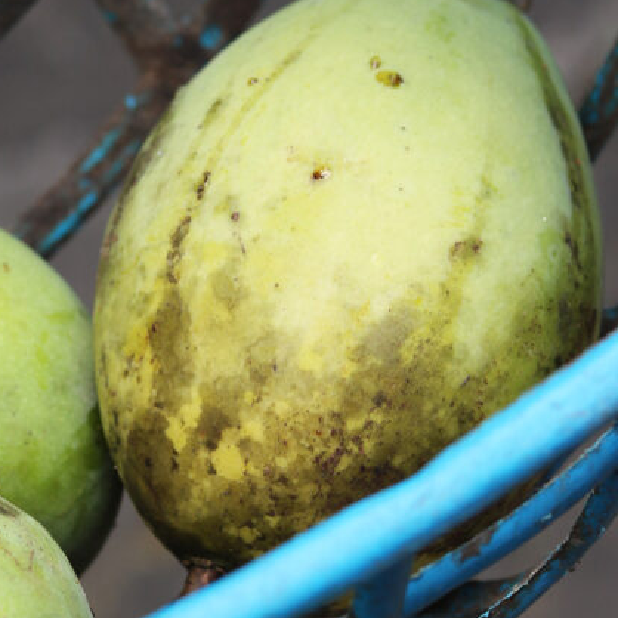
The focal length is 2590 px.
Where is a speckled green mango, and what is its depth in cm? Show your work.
Pixel: (340, 260)
Opposite edges: (150, 519), (516, 11)
Apparent size = √((516 - 150)² + (519 - 11)²) = 626 px
True size ≈ 10.1 cm
Distance from the camera = focal length × true size / apparent size = 2590 × 10.1 / 626 = 41.8 cm
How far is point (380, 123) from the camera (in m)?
0.421
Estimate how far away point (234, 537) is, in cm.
42.5
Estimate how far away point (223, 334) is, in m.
0.415
